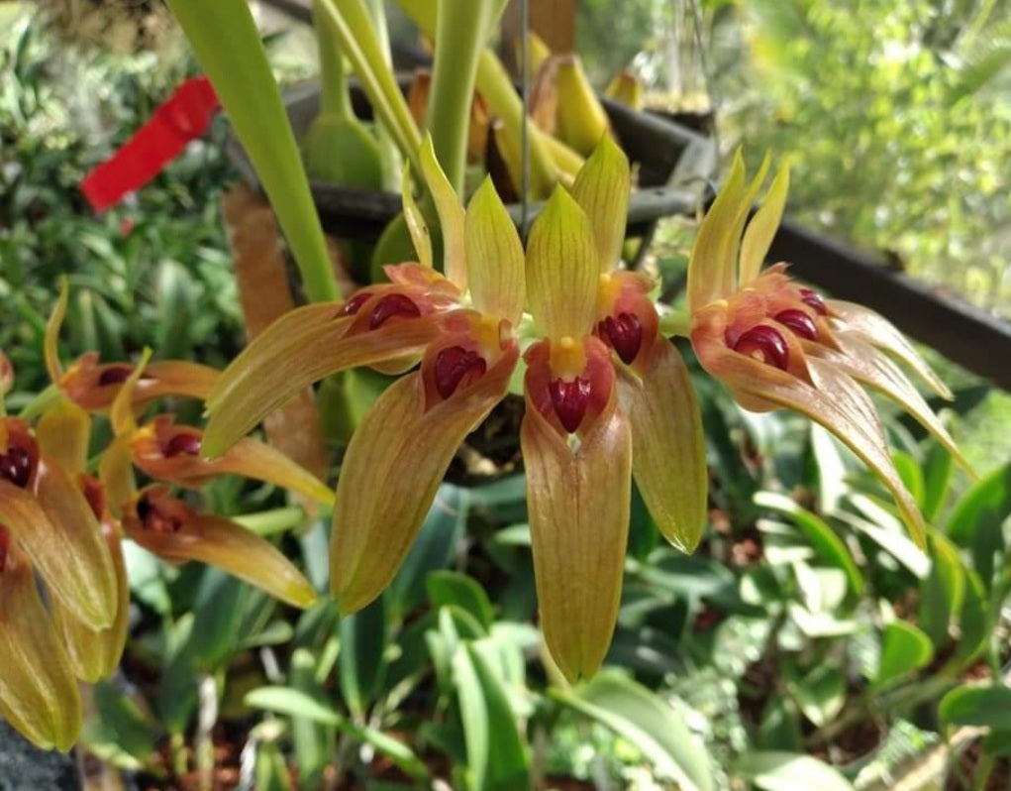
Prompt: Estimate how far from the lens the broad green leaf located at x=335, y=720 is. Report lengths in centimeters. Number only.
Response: 66.2

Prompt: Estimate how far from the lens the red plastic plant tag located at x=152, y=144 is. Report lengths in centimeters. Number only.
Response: 60.8

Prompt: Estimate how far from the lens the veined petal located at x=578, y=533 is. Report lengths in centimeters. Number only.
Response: 37.2

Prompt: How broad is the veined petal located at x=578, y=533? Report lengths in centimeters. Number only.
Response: 2.6

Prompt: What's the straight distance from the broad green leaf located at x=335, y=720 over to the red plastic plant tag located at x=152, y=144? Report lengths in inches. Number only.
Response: 11.2

